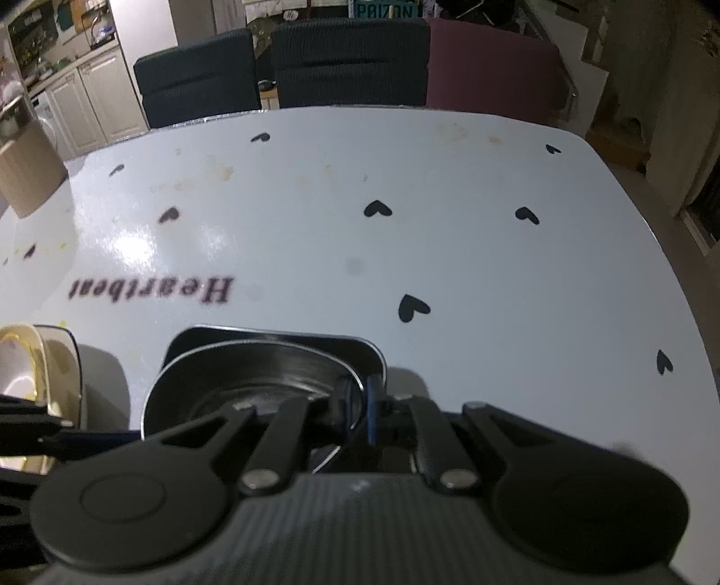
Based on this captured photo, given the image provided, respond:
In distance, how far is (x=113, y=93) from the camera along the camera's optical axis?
4.705 feet

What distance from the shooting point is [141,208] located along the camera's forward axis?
0.345 m

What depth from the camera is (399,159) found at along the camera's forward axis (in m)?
0.375

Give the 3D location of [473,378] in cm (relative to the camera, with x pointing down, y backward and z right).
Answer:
(5.1, -22.9, 7.9)

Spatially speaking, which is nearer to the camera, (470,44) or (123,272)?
(123,272)

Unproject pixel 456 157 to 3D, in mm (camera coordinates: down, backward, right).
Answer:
(-188, -380, 117)

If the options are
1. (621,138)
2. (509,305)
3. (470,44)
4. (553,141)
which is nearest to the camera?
(509,305)

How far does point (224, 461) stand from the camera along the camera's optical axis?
0.062m

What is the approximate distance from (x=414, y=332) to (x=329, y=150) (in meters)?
0.267

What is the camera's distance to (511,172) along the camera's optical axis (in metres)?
0.367

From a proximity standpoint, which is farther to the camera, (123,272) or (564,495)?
(123,272)

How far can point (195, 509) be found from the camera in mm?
45

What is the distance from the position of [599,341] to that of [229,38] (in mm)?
900

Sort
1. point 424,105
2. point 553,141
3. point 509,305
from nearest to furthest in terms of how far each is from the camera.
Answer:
point 509,305, point 553,141, point 424,105

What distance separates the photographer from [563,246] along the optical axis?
300mm

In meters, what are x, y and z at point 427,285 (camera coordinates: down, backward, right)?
(-0.018, -0.273, 0.053)

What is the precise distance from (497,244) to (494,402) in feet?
0.509

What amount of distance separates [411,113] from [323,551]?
53.3 cm

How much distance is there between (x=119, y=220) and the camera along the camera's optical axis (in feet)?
1.102

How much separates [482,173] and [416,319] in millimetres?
225

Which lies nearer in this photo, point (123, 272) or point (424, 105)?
point (123, 272)

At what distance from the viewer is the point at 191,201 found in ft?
1.125

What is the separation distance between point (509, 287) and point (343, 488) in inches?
10.16
